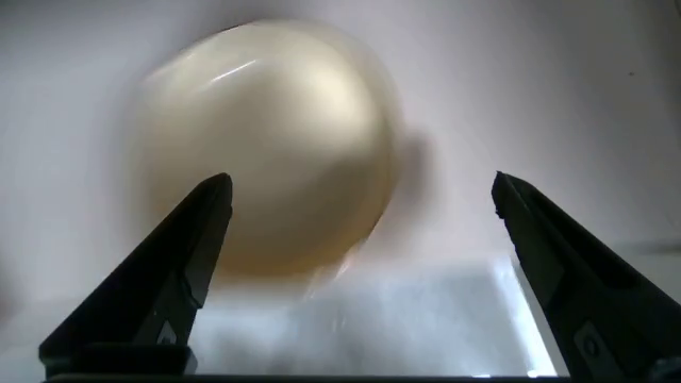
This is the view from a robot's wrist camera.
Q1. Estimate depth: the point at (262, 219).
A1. approx. 8.1 in

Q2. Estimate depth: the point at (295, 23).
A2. approx. 8.4 in

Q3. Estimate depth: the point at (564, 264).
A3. approx. 3.3 in

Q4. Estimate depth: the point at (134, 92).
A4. approx. 8.9 in

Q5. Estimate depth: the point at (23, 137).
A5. approx. 9.0 in

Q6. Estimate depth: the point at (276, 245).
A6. approx. 8.1 in

